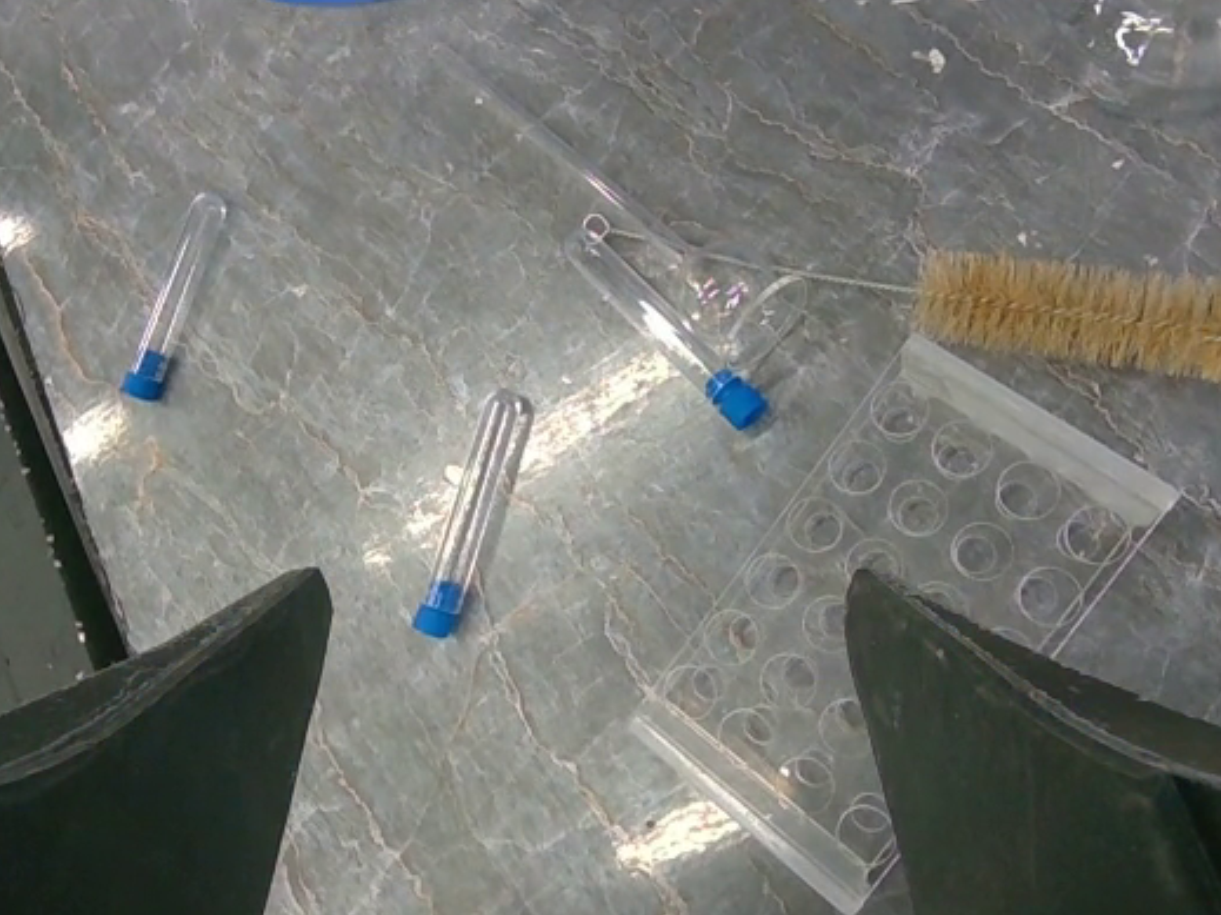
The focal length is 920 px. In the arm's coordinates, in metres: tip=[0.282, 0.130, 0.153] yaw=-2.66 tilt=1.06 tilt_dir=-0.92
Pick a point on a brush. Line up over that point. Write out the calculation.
Brush: at (1219, 330)
Going straight down, the gripper lands at: (718, 616)
Gap right in the picture ≈ 0.134 m
Gap up in the picture ≈ 0.068 m
Picture right, in the arm's axes = (cos(yaw), sin(yaw)) = (cos(-2.66), sin(-2.66)) = (-0.886, -0.463)
Picture up, in the arm's axes = (-sin(yaw), cos(yaw)) = (0.463, -0.886)
Move = gap right * picture right + gap up * picture up = 0.134 * (-0.886, -0.463) + 0.068 * (0.463, -0.886) = (-0.087, -0.122) m
Target = tip + move = (0.282, 0.130) + (-0.087, -0.122) = (0.195, 0.008) m
Length of the move = sqrt((-0.087)^2 + (-0.122)^2) = 0.150 m
Lined up before moving (within 0.02 m)? 0.150 >= 0.02, so no
